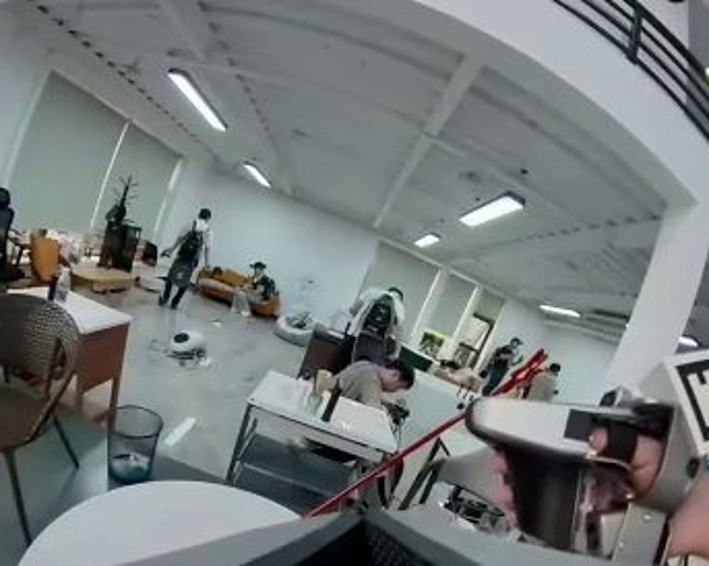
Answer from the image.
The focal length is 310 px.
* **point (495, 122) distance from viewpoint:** 2.19 metres
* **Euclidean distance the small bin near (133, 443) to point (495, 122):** 2.90 metres
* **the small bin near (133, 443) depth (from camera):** 0.97 metres
